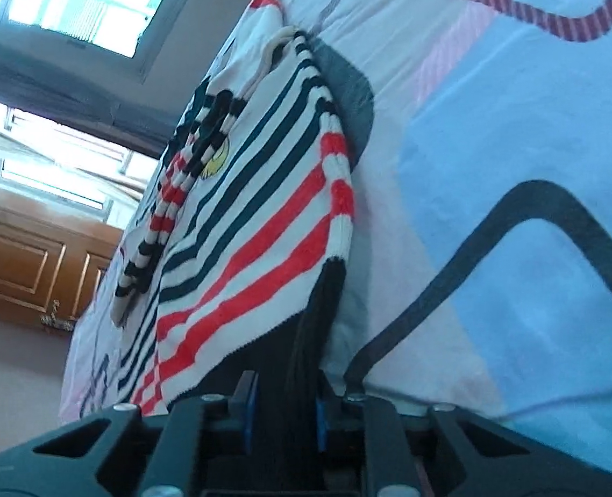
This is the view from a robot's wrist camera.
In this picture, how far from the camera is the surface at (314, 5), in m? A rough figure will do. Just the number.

0.30

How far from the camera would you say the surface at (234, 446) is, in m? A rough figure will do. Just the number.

0.08

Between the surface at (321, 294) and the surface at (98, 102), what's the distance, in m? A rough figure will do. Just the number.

2.07

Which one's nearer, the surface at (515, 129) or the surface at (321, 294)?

surface at (515, 129)

